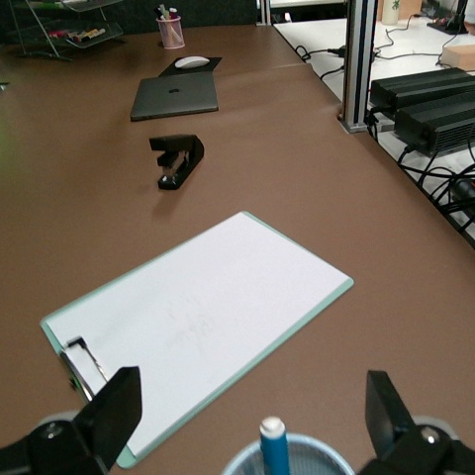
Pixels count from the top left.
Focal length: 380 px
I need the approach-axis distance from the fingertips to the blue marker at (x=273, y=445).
about 0.051 metres
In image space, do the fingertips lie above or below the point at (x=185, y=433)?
above
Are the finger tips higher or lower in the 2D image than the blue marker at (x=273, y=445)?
higher
